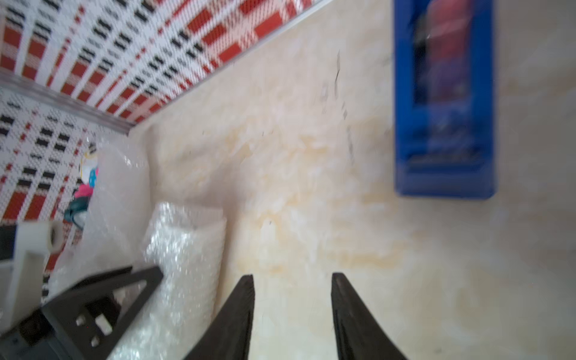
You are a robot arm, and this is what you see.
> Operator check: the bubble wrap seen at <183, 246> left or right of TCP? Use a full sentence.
In the photo, the bubble wrap seen at <183, 246> is found to the left of the gripper.
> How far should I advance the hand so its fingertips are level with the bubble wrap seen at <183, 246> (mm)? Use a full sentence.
The remaining forward travel before the fingers are even with the bubble wrap seen at <183, 246> is 103 mm.
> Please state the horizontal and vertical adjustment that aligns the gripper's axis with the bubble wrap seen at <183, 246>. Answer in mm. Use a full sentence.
In gripper coordinates, pointing the fingers straight at the bubble wrap seen at <183, 246> calls for a shift of 119 mm to the left and 75 mm down.
